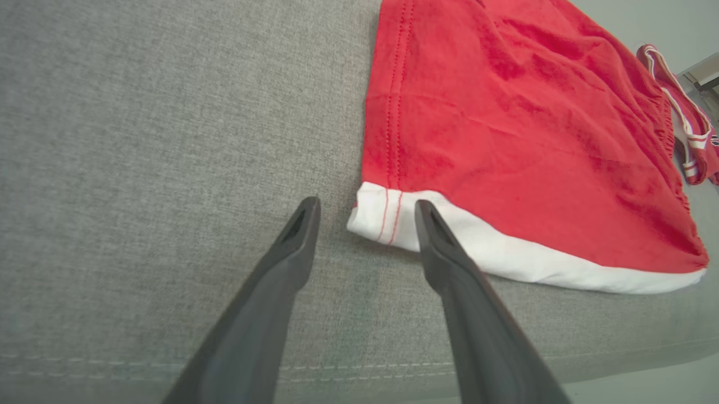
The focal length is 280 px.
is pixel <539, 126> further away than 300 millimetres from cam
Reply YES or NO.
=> NO
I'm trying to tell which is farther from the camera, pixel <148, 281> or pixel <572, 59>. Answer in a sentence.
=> That would be pixel <572, 59>.
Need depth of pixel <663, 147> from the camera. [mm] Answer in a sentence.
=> The depth is 214 millimetres.
